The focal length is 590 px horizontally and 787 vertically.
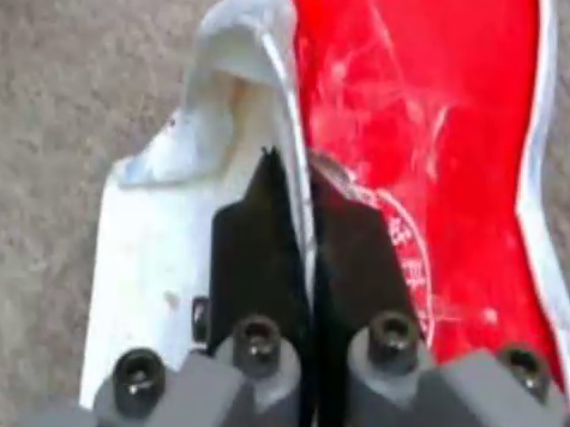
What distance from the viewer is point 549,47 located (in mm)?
156

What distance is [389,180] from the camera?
141mm

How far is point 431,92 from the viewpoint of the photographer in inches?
5.77

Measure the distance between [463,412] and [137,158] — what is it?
0.328ft

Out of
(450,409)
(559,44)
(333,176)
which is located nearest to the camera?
(450,409)

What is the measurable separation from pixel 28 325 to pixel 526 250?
0.128 metres

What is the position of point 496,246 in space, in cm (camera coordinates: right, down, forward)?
(4.8, 0.6, 14.0)

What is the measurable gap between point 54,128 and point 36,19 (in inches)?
1.35

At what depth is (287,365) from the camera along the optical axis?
92mm

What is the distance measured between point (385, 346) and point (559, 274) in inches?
2.78

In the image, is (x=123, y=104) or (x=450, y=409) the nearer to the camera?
(x=450, y=409)

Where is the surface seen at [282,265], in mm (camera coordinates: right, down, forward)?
(-1, 7, 106)

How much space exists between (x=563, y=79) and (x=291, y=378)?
11.6 cm

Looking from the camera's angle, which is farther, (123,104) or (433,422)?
(123,104)

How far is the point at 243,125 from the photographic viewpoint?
0.456 ft

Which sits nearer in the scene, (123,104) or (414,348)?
(414,348)

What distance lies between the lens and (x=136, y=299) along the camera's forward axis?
0.466 ft

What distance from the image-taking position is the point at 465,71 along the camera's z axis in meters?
0.150

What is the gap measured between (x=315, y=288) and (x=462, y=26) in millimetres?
74

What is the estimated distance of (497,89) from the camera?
15.0 cm

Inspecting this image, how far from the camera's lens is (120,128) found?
0.171m

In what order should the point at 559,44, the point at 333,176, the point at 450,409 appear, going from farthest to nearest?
1. the point at 559,44
2. the point at 333,176
3. the point at 450,409

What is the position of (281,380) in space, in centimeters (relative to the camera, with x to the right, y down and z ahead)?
(-0.1, 1.9, 9.0)
